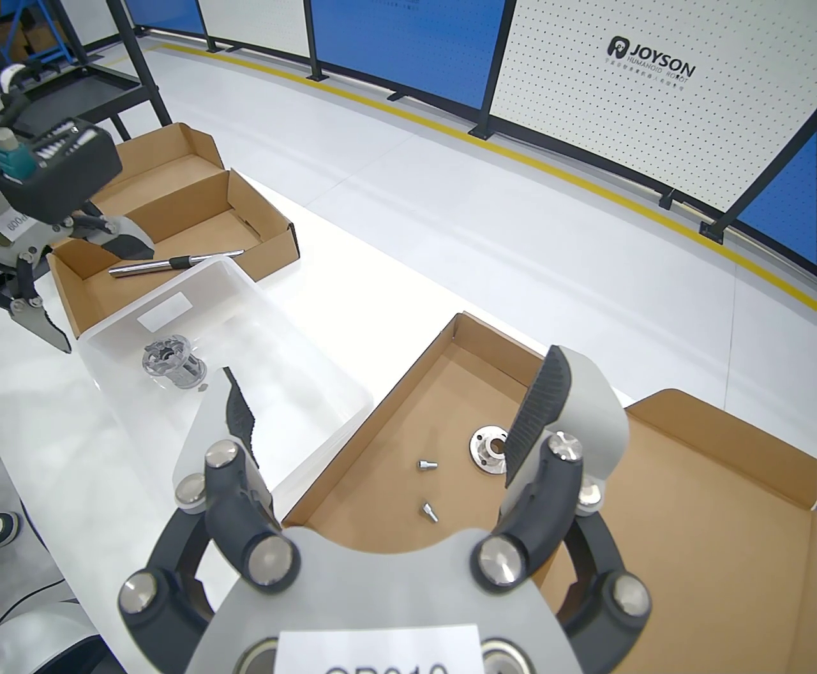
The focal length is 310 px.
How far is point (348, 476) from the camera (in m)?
0.336
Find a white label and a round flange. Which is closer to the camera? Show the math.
White label: pixel (452, 649), depth ≈ 4.5 cm
Round flange: pixel (486, 445), depth ≈ 34.8 cm
Depths: 4.5 < 34.8
Closer: white label
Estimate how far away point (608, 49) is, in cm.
112.2
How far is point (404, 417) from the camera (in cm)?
37.1
